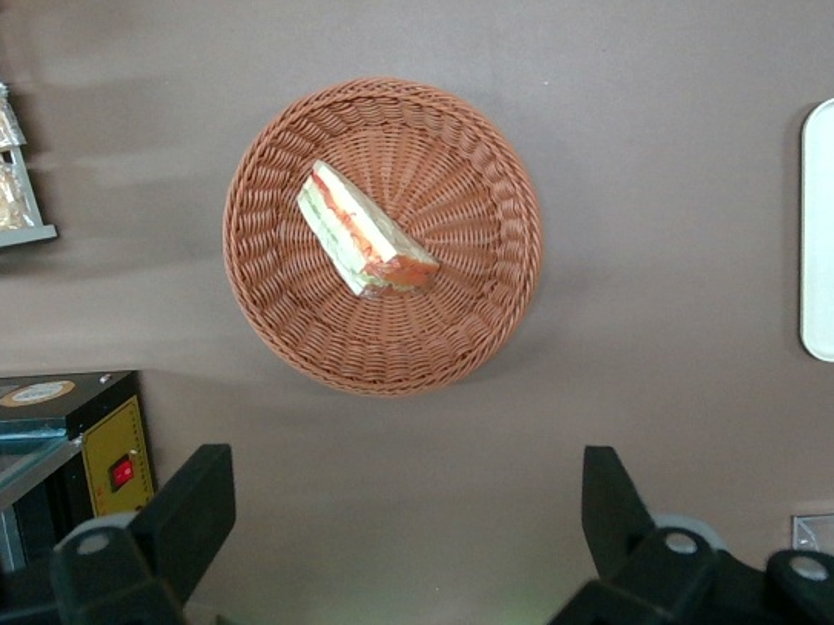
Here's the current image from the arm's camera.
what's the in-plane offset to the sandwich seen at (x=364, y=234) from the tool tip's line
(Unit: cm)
6.2 to the left, then 2.2 up
